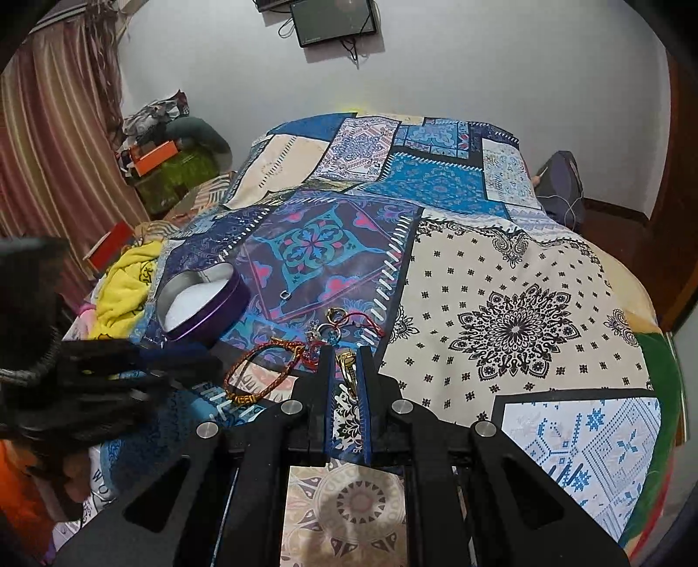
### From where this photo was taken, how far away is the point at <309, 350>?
The point at <309, 350> sits about 221 mm away.

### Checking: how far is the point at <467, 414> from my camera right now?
142 mm from the camera.

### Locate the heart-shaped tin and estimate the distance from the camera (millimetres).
<203, 305>, 216 mm

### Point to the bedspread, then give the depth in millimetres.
<515, 279>, 224 mm

